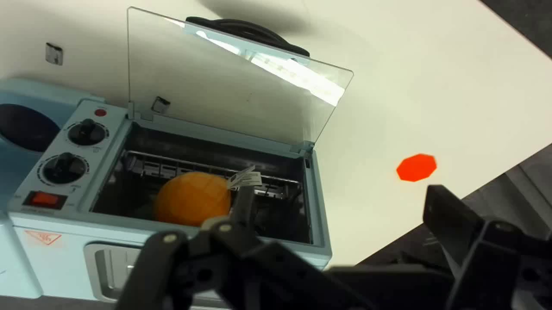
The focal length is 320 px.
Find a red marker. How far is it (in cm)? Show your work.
Position in the image: (416, 167)
Edge pixels: (398, 174), (435, 161)
Apparent span = √((435 - 398)² + (174 - 161)²) = 39 px
Physical span ≈ 6.4 cm
Depth = focal length · physical span / apparent span = 320 · 6.4 / 39 = 52.5 cm
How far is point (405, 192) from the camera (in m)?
0.589
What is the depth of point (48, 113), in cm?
39.8
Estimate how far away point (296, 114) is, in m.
0.453
